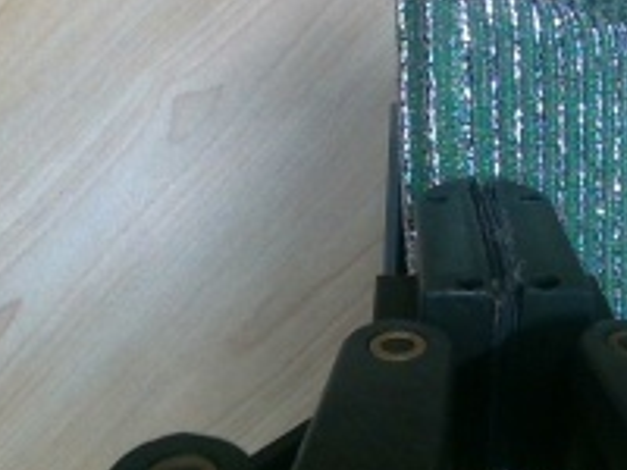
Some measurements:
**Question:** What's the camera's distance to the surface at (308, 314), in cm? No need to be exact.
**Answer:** Approximately 20 centimeters.

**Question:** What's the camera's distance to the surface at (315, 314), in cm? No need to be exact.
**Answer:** Approximately 20 centimeters.

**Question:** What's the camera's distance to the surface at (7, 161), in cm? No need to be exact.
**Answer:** Approximately 21 centimeters.

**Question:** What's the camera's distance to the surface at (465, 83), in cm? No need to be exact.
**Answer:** Approximately 12 centimeters.

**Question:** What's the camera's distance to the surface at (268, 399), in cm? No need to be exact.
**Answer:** Approximately 20 centimeters.

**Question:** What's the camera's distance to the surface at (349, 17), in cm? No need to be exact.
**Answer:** Approximately 19 centimeters.

